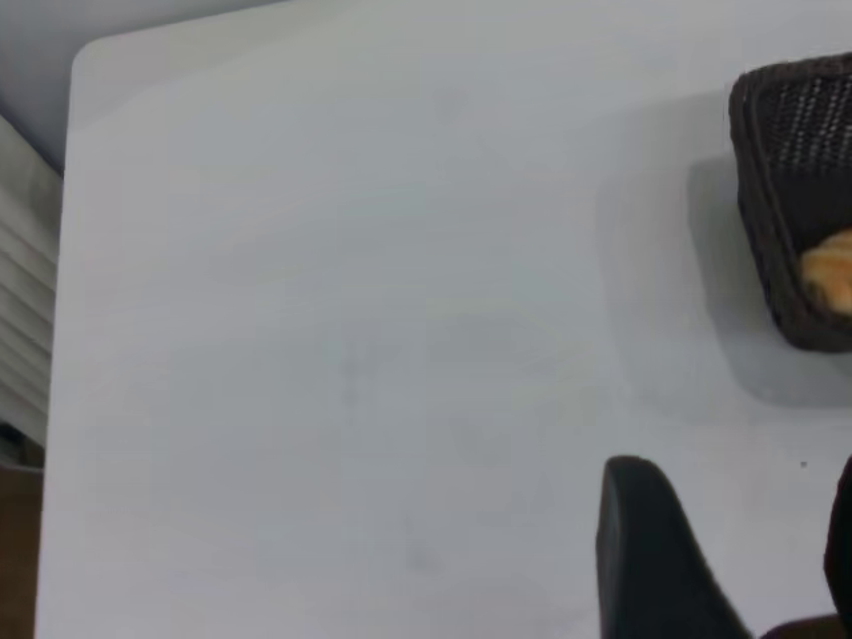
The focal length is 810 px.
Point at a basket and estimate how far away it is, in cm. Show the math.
Position in the image: (791, 107)
Edge pixels: (790, 63), (790, 344)
Apparent span = 344 - 63 = 281 px
Actual span: about 17.9 cm
Distance = focal length * actual span / apparent span = 810 * 17.9 / 281 = 51.6 cm
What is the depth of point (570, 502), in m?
0.52
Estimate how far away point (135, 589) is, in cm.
52.1
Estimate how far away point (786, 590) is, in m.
0.48
